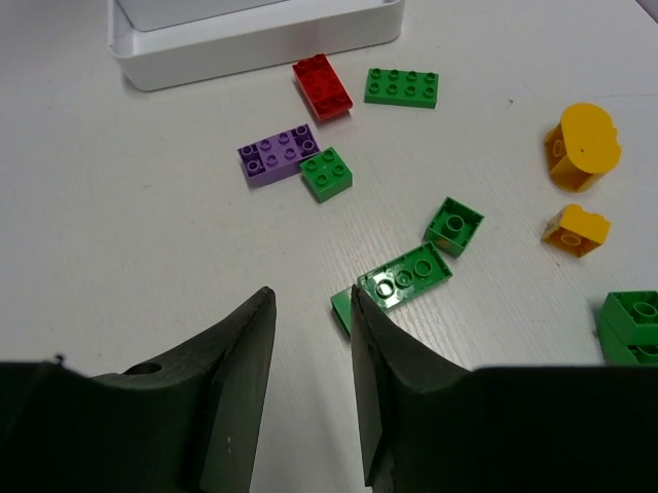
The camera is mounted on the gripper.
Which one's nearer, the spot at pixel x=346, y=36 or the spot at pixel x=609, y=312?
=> spot at pixel x=609, y=312
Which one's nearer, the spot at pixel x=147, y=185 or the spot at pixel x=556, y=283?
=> spot at pixel x=556, y=283
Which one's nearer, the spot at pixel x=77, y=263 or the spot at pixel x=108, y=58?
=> spot at pixel x=77, y=263
